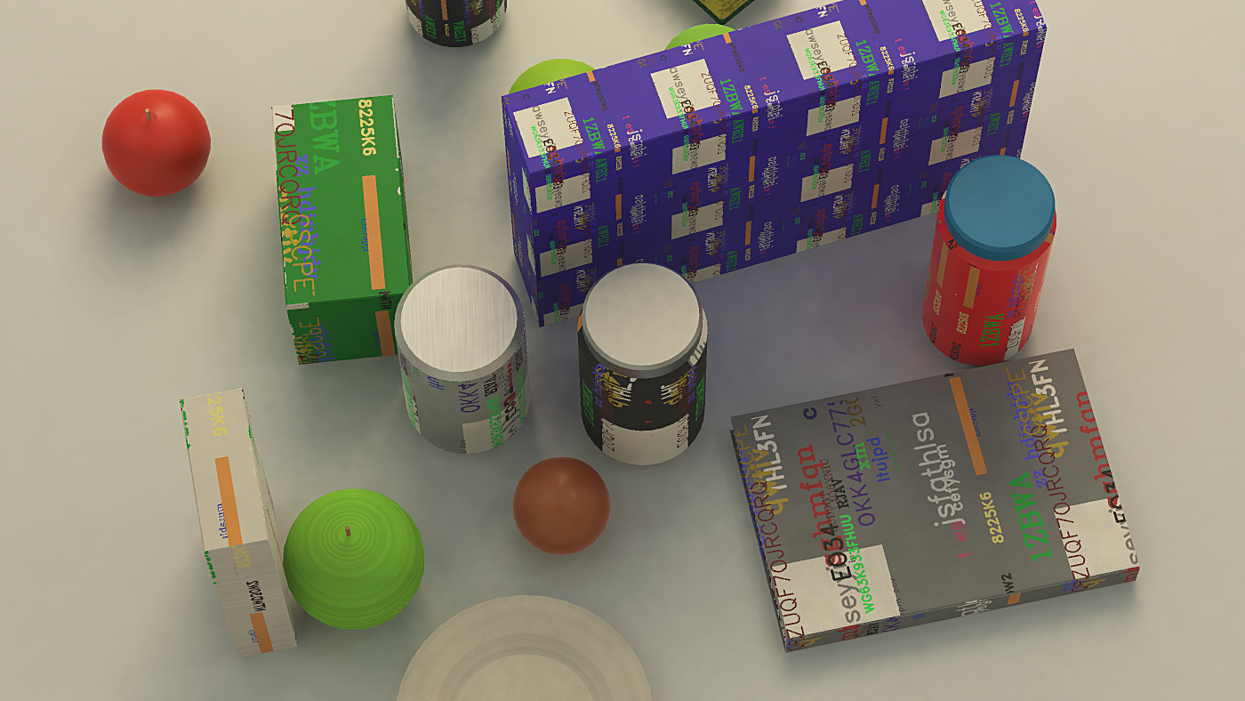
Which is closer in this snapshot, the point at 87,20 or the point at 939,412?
the point at 939,412

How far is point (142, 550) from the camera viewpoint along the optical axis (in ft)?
6.442

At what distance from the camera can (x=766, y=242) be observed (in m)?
2.017

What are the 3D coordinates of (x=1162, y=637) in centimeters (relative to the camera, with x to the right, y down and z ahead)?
(31.1, 16.5, 193.5)

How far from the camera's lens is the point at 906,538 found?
6.368ft

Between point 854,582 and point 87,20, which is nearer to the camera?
point 854,582

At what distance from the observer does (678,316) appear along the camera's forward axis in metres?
1.877

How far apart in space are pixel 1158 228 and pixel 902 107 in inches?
8.78

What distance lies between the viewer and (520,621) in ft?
6.333

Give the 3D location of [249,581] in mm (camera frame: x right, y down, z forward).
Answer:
(-204, 126, 1835)

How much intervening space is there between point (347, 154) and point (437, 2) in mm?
130

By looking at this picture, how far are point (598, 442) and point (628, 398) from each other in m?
0.088

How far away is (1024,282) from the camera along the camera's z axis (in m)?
1.913

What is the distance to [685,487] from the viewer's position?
197.8 cm

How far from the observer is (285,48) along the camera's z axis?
2.108 meters

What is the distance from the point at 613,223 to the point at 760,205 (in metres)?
0.096
